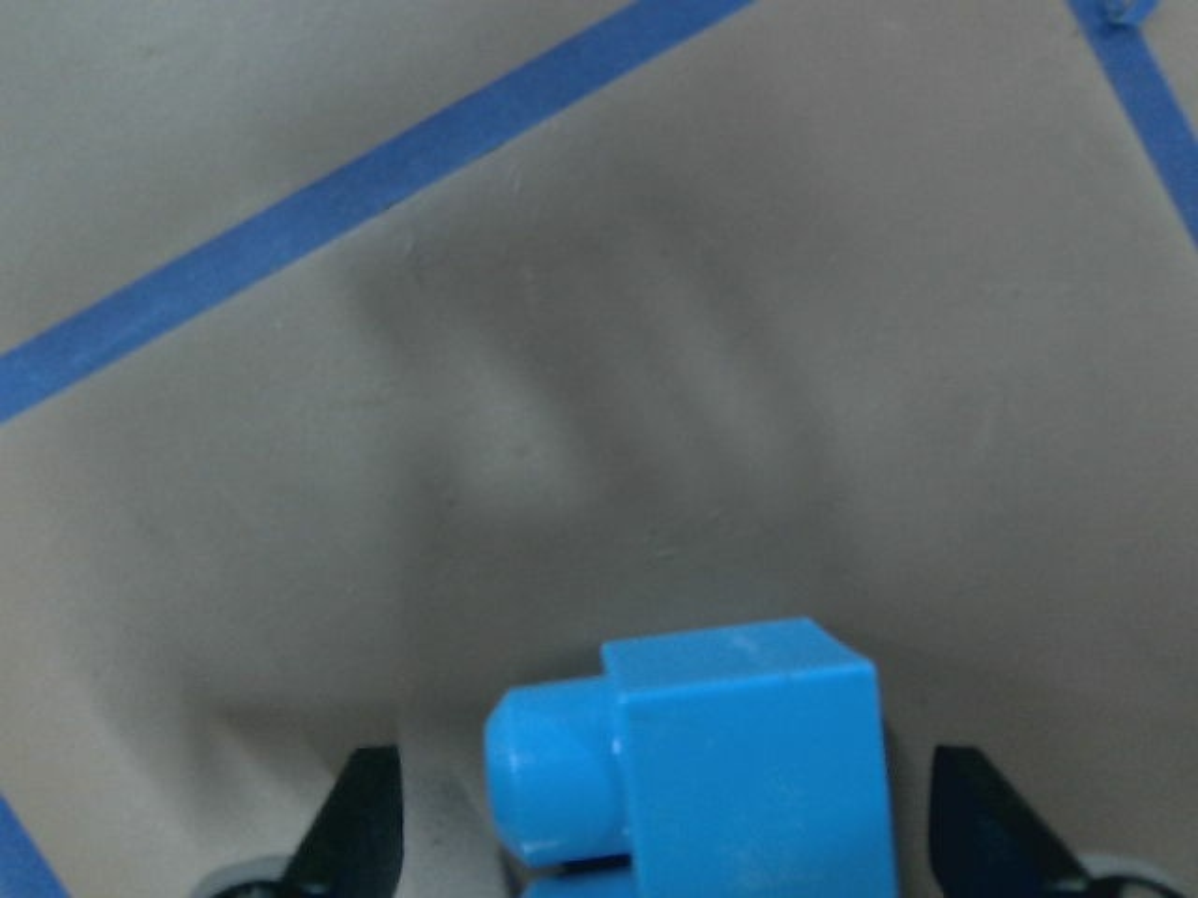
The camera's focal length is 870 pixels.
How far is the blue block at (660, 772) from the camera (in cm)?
12.8
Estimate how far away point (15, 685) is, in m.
0.145
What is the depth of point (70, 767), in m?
0.146
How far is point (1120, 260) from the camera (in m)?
0.159
